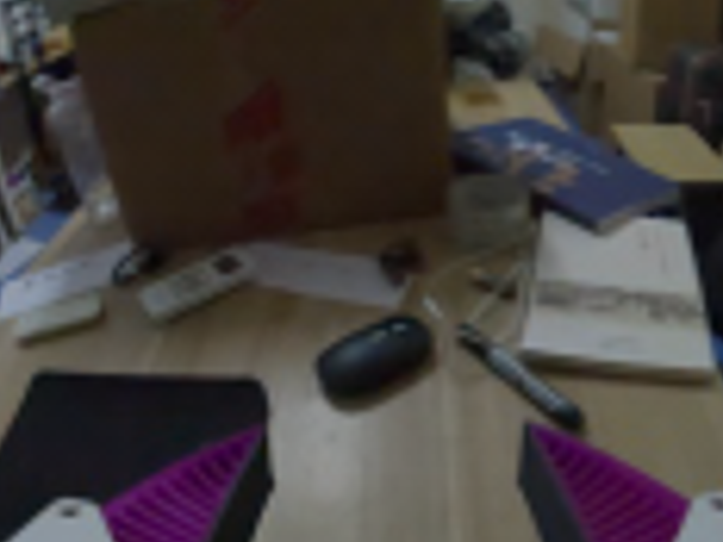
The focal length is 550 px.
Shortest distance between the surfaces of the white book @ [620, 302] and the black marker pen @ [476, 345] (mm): 9
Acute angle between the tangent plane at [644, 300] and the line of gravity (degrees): 89
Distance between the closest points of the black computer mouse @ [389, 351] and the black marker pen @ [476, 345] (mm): 29
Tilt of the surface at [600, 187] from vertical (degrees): 84
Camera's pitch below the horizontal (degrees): 36
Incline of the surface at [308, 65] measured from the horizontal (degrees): 89
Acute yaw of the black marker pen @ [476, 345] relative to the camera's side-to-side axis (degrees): 58
